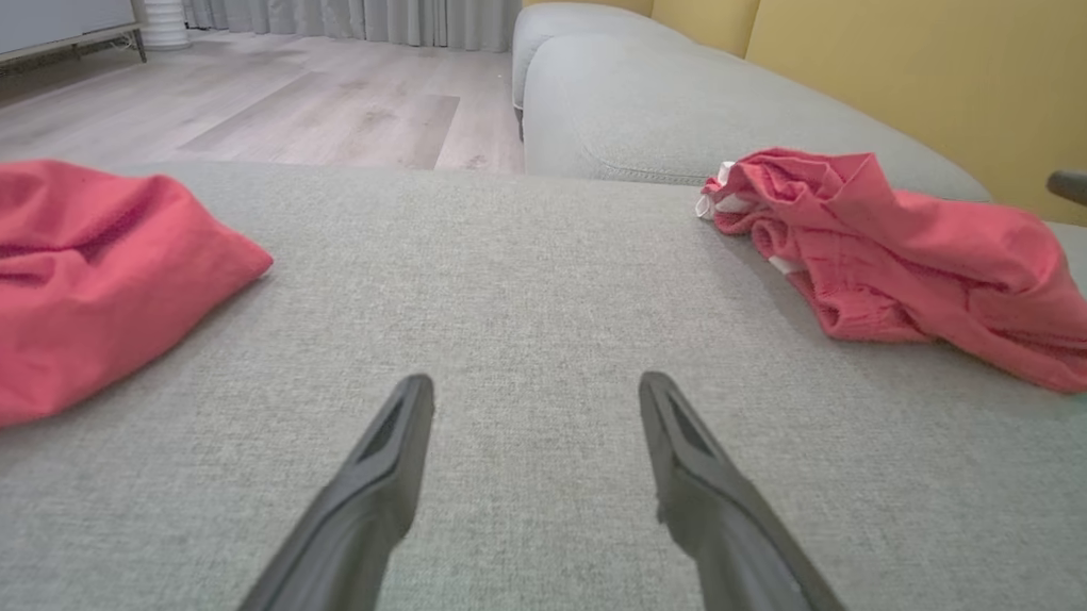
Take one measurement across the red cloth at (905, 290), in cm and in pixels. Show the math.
Real span ≈ 6.1 cm
Edges: (887, 341), (940, 199)
Span in pixels = √((940 - 887)² + (341 - 199)²) = 152 px
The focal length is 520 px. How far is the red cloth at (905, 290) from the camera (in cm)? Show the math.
Depth = focal length × real span / span in pixels = 520 × 6.1 / 152 = 20.9 cm
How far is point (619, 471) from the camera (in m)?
0.172
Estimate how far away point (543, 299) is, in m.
0.244
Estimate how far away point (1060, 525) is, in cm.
16.9
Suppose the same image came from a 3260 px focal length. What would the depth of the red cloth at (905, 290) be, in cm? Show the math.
Depth = focal length × real span / span in pixels = 3260 × 6.1 / 152 = 130.8 cm
